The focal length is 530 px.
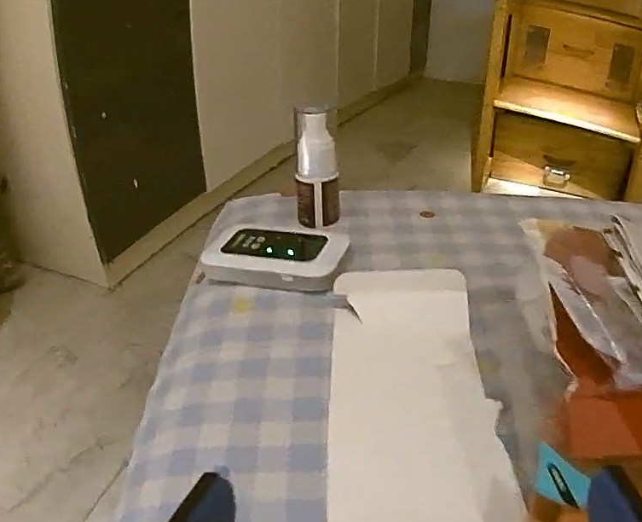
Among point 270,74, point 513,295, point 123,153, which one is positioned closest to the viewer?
point 513,295

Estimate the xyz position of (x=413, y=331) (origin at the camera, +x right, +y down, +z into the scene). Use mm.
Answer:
(53, 40, 298)

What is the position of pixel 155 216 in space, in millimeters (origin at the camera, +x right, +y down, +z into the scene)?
(-393, -114, 1206)

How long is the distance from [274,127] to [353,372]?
139.4 cm

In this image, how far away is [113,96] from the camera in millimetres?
992

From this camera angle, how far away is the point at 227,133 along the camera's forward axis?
54.25 inches

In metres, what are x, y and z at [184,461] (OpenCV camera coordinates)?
(-0.067, 0.091, 0.228)

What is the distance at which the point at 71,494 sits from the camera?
0.675 meters

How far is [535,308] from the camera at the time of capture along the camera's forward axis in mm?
313

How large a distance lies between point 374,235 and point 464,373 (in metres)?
0.158

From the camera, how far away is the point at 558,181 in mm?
1430

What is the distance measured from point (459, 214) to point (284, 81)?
1271 mm

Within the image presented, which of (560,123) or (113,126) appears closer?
(113,126)

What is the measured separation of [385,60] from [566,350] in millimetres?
2212

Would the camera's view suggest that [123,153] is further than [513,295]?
Yes

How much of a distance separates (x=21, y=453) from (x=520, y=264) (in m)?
0.819

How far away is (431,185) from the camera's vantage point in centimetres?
150.3

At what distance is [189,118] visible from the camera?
4.027 ft

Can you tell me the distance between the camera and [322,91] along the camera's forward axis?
5.884ft

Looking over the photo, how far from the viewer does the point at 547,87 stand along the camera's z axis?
1461 mm

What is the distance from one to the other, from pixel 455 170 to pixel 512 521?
1.499 m

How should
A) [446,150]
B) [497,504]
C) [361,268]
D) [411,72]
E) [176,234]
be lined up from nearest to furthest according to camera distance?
[497,504]
[361,268]
[176,234]
[446,150]
[411,72]

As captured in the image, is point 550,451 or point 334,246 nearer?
point 550,451
